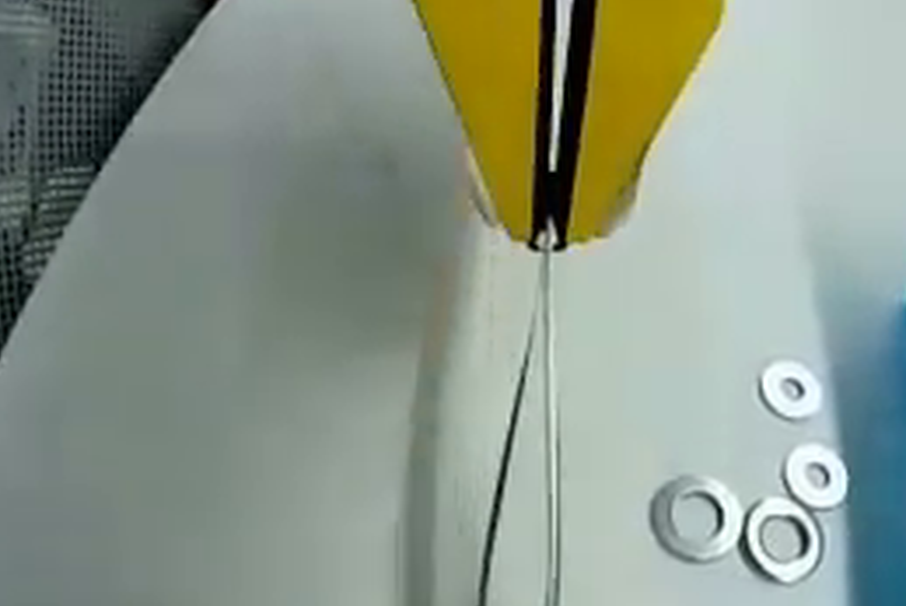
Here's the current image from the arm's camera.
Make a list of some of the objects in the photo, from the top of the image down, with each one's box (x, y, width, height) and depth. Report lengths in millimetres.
1. silver metal washer: [759, 361, 63, 59]; 171 mm
2. silver metal washer: [784, 441, 66, 70]; 156 mm

